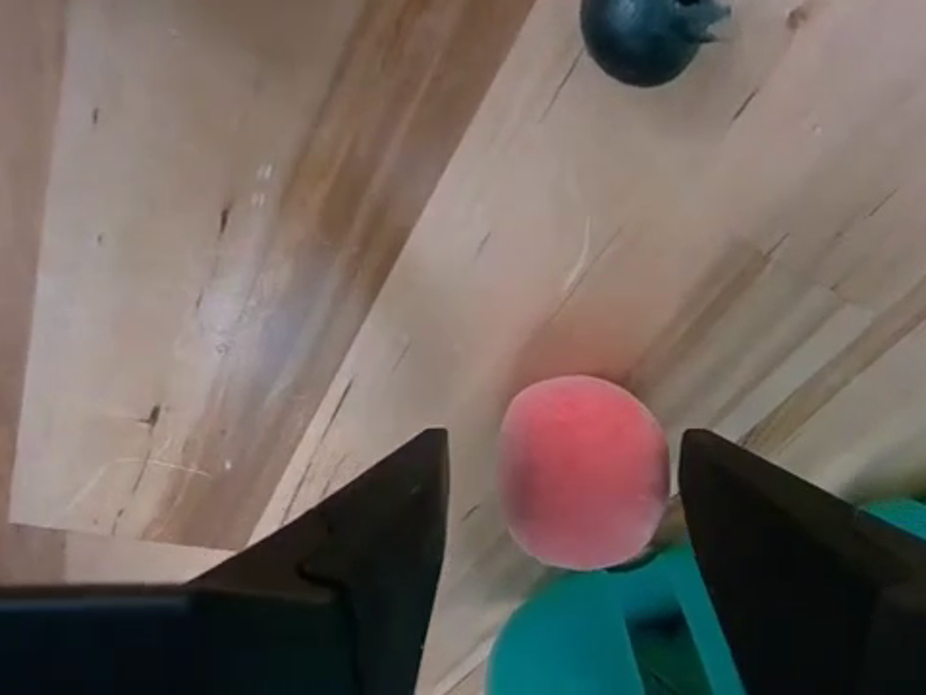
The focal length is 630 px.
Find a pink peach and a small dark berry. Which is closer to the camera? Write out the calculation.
Pink peach: at (585, 470), depth: about 9.9 cm
Small dark berry: at (647, 29), depth: about 6.6 cm
Comparison: 6.6 < 9.9
Closer: small dark berry
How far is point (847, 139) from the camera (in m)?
0.091
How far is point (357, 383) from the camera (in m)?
0.110
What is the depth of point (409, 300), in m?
0.099
